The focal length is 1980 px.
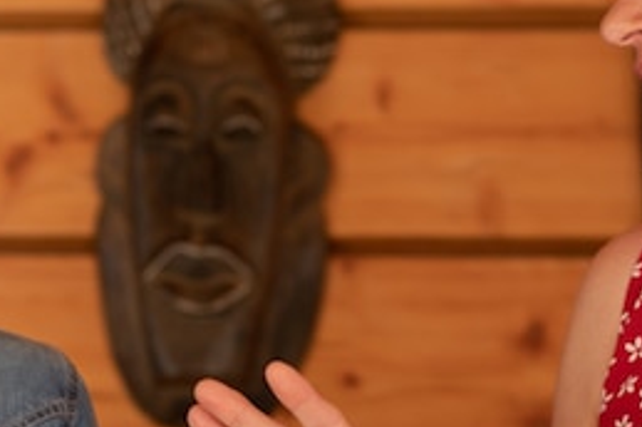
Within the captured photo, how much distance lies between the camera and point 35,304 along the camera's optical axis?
7.89 ft

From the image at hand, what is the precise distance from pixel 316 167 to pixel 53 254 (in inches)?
13.5

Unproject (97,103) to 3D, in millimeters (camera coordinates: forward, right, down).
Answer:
(2403, -270, -133)

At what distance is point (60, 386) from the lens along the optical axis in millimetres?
1687

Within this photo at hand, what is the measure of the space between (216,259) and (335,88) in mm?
263

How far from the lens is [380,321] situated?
236 cm

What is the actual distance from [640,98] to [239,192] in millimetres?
481

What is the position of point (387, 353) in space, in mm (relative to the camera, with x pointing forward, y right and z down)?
(2358, 80, 167)

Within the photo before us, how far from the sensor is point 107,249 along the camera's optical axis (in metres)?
2.35

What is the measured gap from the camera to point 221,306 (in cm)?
228

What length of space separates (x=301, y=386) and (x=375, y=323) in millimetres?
987

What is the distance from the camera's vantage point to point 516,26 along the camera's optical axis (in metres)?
2.36

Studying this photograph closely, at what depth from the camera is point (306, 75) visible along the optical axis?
2.34 m

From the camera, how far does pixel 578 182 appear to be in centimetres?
235

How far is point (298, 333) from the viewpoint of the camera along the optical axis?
233 centimetres

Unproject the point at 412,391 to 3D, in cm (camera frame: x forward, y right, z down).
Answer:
(236, 11, 21)

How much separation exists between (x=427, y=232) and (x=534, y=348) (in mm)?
187

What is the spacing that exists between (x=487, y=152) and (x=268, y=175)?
10.5 inches
